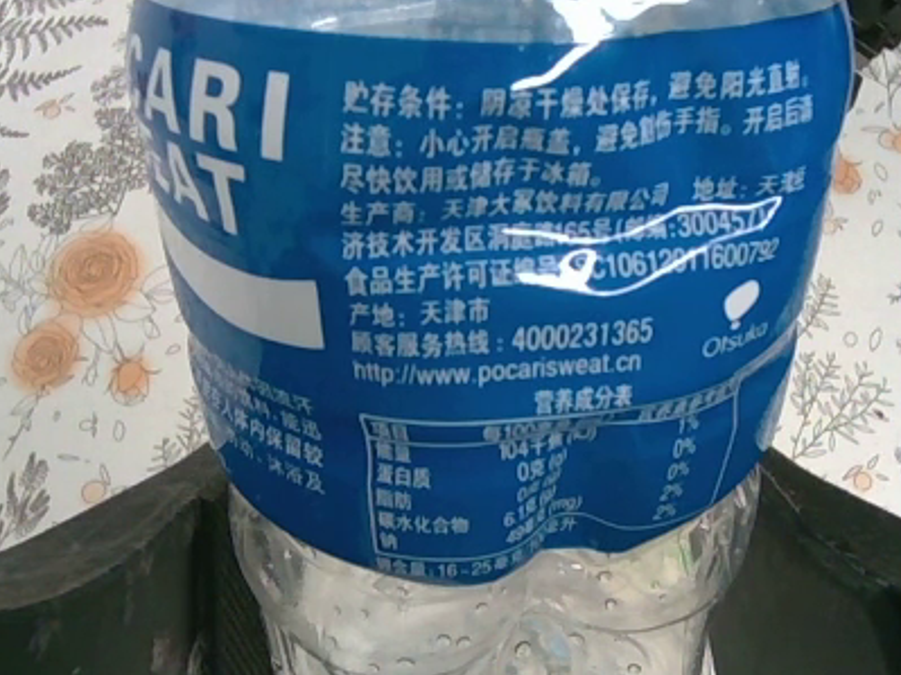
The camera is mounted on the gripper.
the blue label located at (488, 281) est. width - 52 millimeters
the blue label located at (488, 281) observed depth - 61 millimeters
